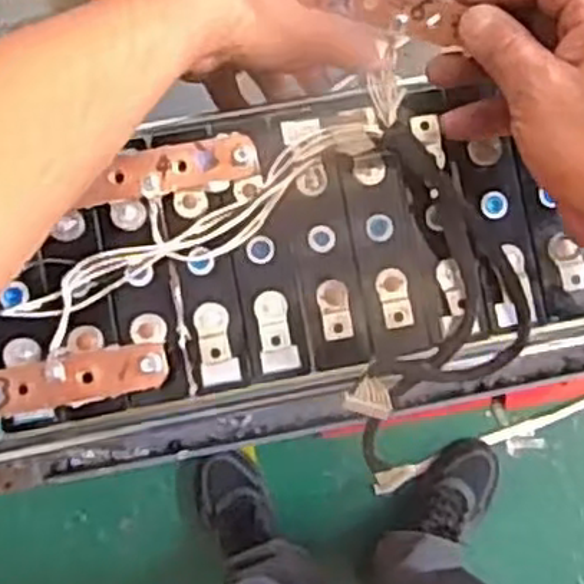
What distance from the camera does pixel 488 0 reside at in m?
0.408

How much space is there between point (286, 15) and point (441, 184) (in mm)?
117

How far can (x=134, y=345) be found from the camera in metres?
0.459

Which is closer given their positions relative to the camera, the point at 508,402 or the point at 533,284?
the point at 533,284

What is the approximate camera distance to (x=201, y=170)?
0.460 metres

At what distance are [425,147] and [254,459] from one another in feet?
3.304

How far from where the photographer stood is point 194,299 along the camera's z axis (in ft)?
1.539

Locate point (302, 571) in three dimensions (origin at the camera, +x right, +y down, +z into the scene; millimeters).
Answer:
(16, 370, 1237)

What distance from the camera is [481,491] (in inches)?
54.61

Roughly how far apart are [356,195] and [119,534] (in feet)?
3.535

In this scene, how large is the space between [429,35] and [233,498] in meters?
1.045

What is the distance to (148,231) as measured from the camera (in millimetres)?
473

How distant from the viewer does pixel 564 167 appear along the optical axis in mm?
361

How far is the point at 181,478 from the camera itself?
4.643 ft

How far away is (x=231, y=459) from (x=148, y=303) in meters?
0.933

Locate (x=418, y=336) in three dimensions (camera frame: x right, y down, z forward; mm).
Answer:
(65, 23, 466)

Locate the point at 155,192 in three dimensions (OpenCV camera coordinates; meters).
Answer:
(-0.067, -0.050, 0.461)

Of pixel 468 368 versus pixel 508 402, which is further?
pixel 508 402

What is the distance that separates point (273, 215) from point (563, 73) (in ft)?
0.550

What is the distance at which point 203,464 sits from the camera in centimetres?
139.0
